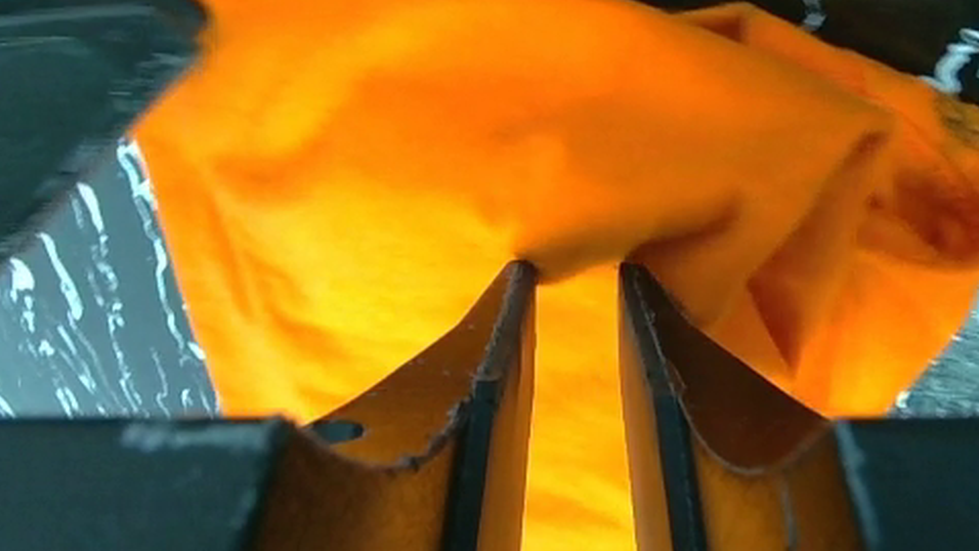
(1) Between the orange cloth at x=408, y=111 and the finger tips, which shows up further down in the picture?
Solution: the finger tips
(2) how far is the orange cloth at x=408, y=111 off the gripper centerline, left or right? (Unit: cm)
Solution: left 3.3
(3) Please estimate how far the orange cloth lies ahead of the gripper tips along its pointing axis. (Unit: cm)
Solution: 3.0
